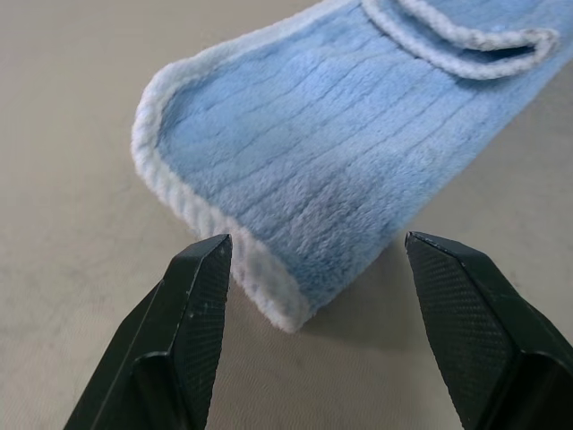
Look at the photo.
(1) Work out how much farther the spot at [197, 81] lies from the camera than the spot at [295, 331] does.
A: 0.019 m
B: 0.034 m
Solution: B
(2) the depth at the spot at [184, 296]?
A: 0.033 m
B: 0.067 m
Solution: B
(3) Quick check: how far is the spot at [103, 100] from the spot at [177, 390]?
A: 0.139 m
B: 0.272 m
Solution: A
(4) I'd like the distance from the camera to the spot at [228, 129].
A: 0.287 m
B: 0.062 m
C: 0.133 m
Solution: C
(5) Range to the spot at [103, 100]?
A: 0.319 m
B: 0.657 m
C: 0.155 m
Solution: C
